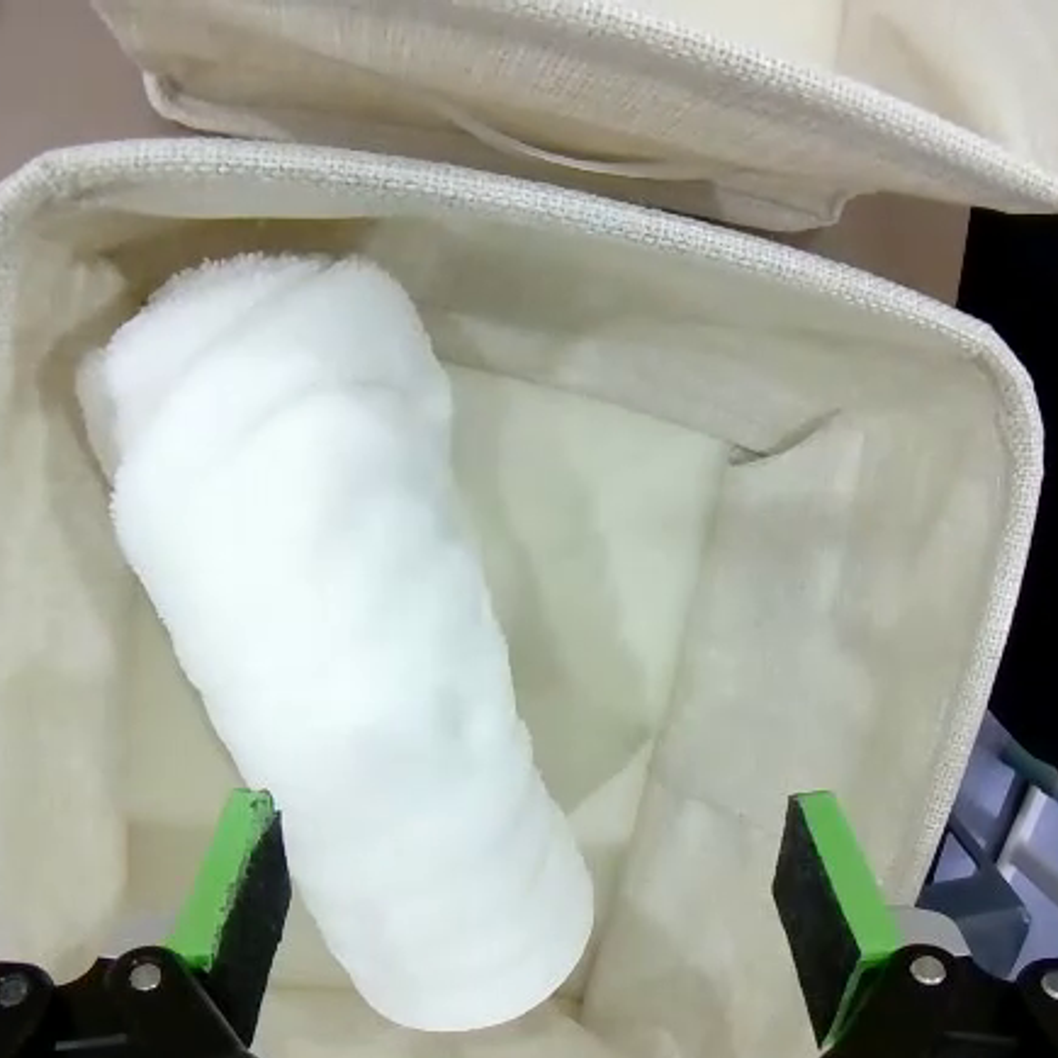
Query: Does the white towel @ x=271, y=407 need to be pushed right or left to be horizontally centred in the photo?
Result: right
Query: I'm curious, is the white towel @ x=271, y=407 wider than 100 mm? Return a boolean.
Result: False
